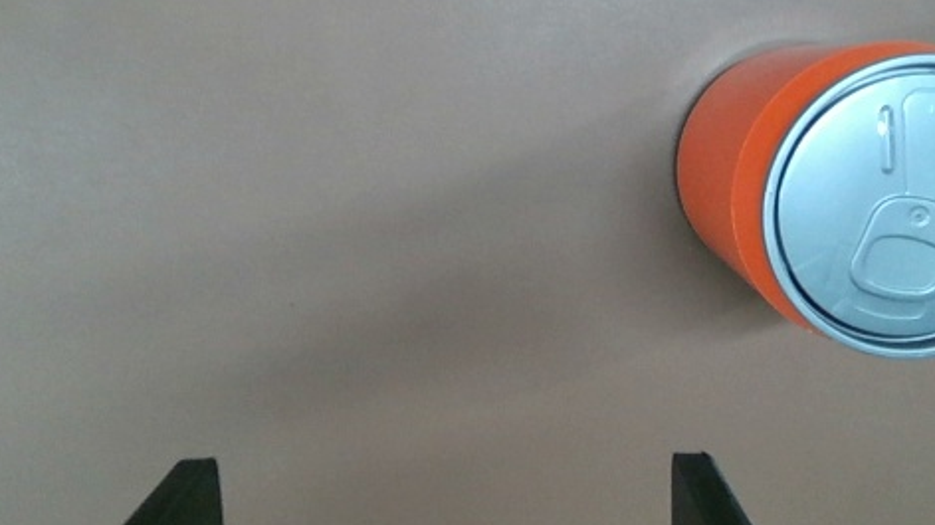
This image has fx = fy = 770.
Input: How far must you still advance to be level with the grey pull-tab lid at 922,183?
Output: 25.3 cm.
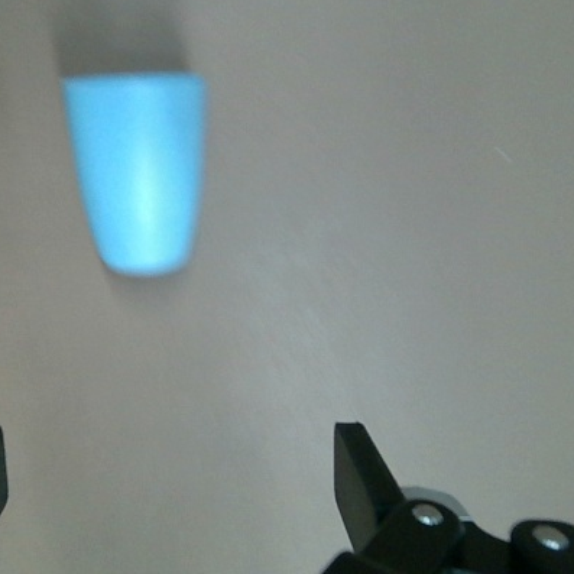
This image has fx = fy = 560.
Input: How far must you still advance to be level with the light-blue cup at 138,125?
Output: 13.7 cm.
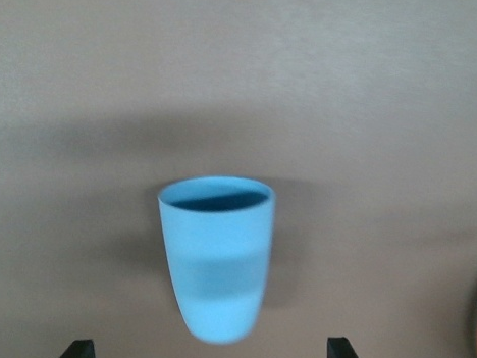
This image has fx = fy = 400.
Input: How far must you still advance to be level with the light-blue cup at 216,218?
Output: 6.7 cm.
